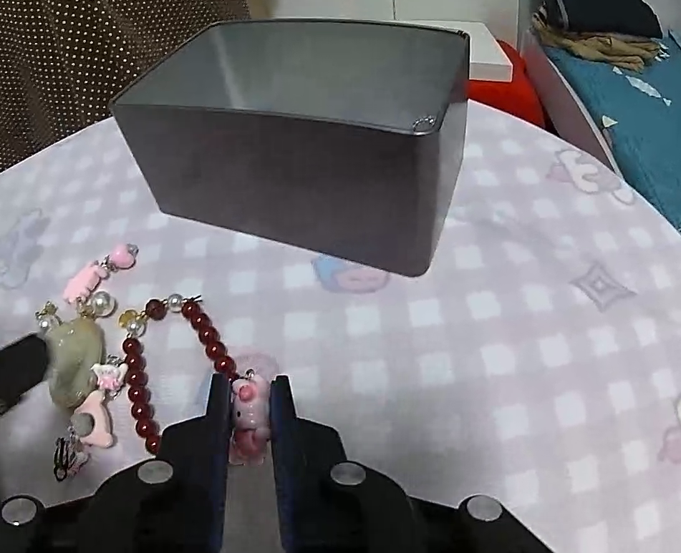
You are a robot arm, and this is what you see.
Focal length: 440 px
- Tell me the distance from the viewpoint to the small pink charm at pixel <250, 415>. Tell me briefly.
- 12.9 centimeters, roughly.
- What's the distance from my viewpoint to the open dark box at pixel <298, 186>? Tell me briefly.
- About 16.5 centimeters from the camera.
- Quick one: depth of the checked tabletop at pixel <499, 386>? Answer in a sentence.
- It's 14.9 centimeters away.
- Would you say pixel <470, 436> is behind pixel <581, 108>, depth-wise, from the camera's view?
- No
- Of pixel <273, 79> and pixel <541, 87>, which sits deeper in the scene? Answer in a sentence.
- That would be pixel <541, 87>.
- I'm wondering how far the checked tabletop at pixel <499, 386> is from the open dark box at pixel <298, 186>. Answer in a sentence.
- My estimate is 10.4 centimeters.
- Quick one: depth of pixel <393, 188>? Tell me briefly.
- About 14.8 centimeters.
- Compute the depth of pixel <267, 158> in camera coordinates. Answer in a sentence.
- The depth is 15.9 centimeters.
